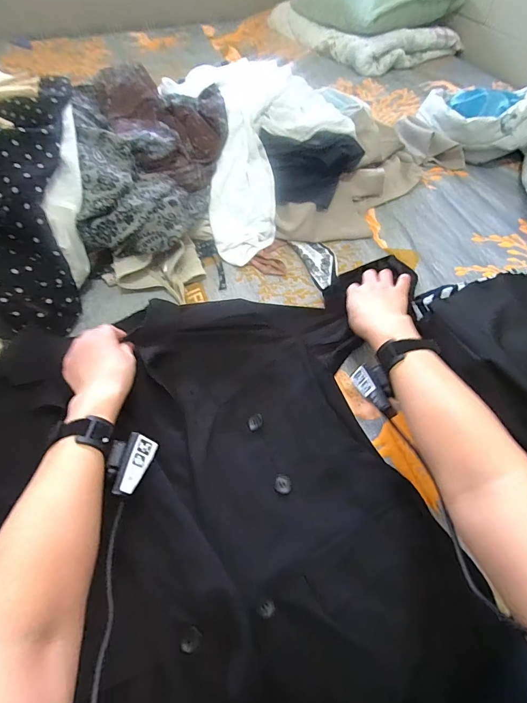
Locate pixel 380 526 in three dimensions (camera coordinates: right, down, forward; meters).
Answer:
(0.132, 0.195, 0.412)

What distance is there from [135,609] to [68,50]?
160.9cm

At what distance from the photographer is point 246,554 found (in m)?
0.404

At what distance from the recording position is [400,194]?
0.798 metres

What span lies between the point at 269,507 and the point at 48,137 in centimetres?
62.5

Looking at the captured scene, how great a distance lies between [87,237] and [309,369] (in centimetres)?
40.2

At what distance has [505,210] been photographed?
2.526ft

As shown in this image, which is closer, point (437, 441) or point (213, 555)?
point (437, 441)

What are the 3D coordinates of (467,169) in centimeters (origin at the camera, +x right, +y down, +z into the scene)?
(48.9, -43.5, 86.0)

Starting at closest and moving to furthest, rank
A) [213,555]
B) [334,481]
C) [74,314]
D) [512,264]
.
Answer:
1. [213,555]
2. [334,481]
3. [74,314]
4. [512,264]

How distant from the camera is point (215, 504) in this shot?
43.1 centimetres

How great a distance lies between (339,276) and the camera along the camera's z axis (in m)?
0.660

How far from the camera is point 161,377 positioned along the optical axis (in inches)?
19.69

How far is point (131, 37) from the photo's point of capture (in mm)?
1291

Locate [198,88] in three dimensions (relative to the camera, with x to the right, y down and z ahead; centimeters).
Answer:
(-13.7, -55.3, 76.9)

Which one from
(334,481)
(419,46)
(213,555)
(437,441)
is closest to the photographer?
(437,441)

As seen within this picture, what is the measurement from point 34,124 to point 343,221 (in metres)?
0.544

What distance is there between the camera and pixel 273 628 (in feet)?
1.227

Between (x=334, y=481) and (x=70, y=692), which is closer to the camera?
(x=70, y=692)

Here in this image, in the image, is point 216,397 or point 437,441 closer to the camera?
point 437,441

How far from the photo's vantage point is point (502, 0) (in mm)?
1125

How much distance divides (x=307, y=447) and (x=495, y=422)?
218 mm

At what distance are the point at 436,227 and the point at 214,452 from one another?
0.629 meters
